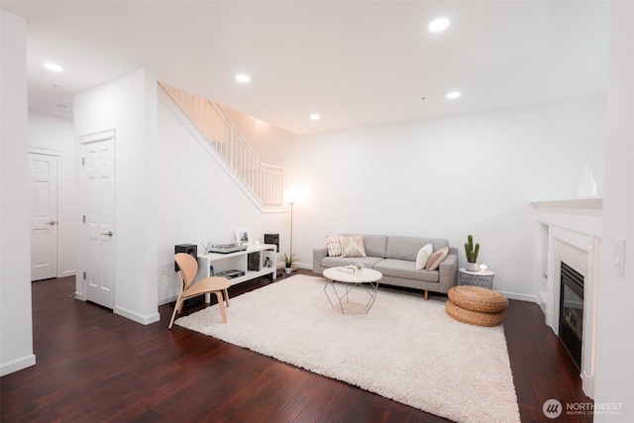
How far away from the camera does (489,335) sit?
292 cm

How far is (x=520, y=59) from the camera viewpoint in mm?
2801

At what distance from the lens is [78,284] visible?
3.86 meters

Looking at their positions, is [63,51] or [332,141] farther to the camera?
[332,141]

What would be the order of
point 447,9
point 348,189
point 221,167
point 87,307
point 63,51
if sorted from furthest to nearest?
1. point 348,189
2. point 221,167
3. point 87,307
4. point 63,51
5. point 447,9

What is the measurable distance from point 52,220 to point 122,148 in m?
2.98

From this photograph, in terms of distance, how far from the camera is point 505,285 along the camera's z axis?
427cm

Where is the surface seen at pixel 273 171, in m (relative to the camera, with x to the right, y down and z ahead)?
(-0.94, -0.87, 6.09)

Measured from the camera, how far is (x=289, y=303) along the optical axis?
12.3ft

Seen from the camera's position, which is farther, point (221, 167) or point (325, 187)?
point (325, 187)

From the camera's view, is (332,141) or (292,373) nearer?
(292,373)

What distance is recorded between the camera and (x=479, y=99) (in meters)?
3.89

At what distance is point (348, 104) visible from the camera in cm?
414

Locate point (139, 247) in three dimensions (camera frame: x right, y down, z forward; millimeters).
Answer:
(-2013, 404, 3152)

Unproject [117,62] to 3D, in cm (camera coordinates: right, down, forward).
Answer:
(-213, -159, 298)

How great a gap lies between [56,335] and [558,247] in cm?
534

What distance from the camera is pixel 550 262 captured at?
3262mm

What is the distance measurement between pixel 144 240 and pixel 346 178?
3.67 meters

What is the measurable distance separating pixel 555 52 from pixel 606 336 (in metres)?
2.81

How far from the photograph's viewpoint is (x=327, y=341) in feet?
8.96

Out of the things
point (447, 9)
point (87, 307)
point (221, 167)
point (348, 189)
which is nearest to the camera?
point (447, 9)

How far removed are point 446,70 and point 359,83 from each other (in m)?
0.97

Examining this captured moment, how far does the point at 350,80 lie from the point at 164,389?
138 inches
